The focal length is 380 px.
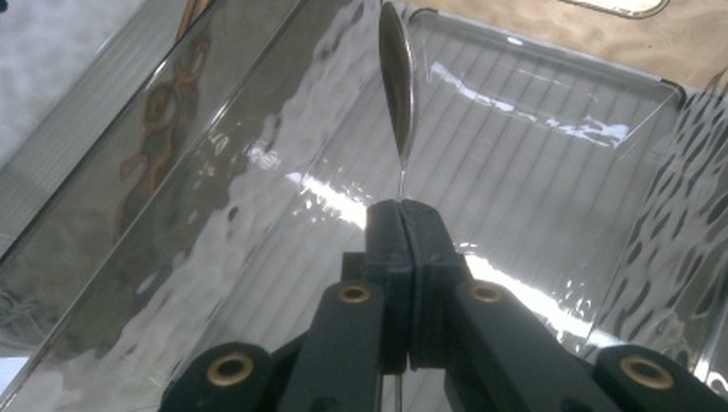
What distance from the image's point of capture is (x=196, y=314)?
17.3cm

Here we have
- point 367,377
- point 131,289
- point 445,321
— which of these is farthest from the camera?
point 131,289

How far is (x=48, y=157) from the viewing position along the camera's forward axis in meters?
0.239

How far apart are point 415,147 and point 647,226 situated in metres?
0.109

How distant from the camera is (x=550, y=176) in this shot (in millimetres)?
182

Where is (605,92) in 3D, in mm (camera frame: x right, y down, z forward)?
(122, -57, 191)

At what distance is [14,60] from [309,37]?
197 millimetres

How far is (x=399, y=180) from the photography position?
194 millimetres

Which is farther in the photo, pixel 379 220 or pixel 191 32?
pixel 191 32

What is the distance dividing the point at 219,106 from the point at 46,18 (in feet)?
0.616

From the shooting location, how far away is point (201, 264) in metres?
0.161

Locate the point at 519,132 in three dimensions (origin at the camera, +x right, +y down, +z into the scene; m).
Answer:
(0.078, -0.037, 0.192)

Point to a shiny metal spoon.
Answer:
[399, 80]

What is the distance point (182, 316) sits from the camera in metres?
0.164

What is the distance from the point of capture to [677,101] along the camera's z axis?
18.2 cm

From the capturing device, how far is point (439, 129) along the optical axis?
200 mm

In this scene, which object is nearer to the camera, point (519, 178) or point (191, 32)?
point (191, 32)

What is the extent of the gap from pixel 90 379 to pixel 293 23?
0.484 feet
